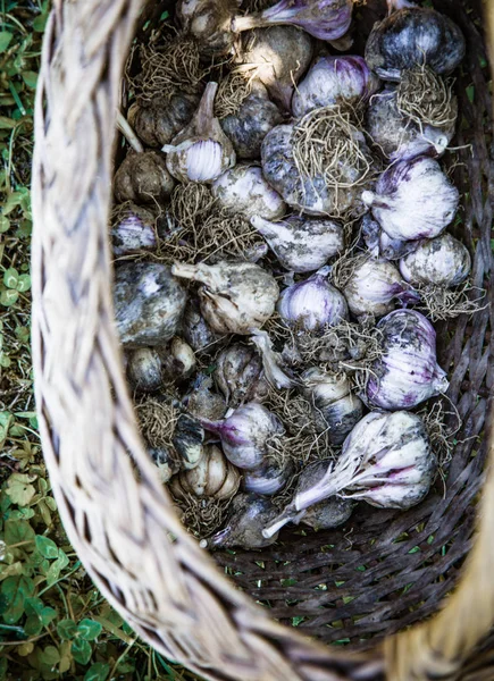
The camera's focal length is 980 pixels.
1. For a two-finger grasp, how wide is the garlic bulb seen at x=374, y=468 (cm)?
roughly 5cm
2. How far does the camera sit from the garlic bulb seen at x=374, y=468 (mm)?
roughly 565mm
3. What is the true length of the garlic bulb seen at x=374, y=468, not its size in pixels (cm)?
roughly 11cm
